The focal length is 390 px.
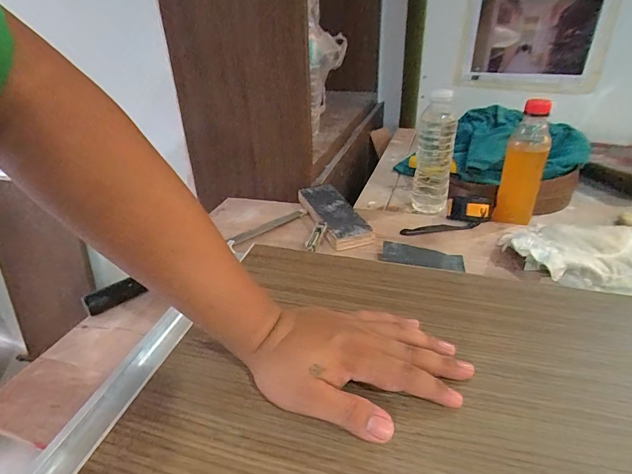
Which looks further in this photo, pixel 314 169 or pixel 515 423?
pixel 314 169

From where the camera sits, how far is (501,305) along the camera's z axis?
385 mm

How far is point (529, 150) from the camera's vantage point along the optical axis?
528 millimetres

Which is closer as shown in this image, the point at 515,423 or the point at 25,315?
the point at 515,423

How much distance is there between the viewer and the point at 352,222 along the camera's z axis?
1.840 feet

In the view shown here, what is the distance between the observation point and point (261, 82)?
0.655 metres

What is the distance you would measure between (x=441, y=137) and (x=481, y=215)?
0.127m

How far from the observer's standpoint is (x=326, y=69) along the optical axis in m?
0.790

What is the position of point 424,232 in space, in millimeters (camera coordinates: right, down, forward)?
(154, -7, 556)

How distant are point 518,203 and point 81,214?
1.791 ft

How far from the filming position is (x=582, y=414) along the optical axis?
0.288 metres

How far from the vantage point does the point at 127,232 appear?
0.271m

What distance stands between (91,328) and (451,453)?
0.373 m

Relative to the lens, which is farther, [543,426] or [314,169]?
[314,169]

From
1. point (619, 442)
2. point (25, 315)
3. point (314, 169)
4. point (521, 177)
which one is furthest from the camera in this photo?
point (25, 315)

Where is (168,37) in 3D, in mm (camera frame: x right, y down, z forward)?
(-250, -340, 670)

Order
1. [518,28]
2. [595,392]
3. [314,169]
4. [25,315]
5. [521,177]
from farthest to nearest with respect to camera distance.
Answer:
[25,315] > [518,28] > [314,169] > [521,177] > [595,392]

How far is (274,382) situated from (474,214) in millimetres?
403

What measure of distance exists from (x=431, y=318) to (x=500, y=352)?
6.5 cm

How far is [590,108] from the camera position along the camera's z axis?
95.3 cm

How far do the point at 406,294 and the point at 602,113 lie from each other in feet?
2.944

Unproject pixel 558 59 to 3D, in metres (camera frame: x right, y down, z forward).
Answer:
(0.553, -0.404, 0.897)

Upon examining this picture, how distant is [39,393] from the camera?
354 mm
